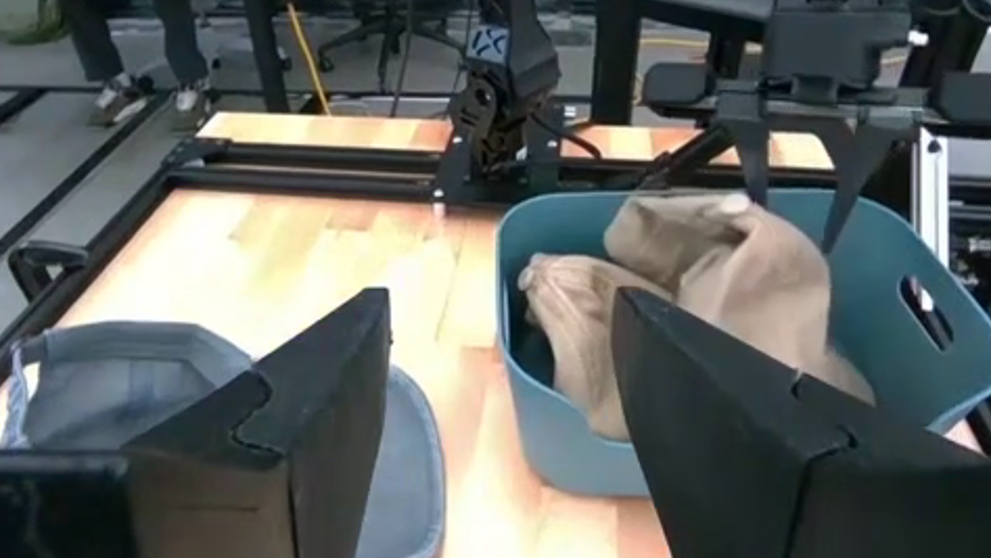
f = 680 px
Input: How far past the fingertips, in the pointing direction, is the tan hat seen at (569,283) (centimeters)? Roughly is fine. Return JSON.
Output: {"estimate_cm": 31}
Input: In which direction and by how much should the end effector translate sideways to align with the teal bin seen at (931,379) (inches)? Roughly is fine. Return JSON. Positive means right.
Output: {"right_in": 11}
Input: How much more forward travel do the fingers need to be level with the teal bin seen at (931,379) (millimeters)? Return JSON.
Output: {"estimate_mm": 253}
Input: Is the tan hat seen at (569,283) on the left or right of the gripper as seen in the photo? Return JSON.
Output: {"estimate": "right"}
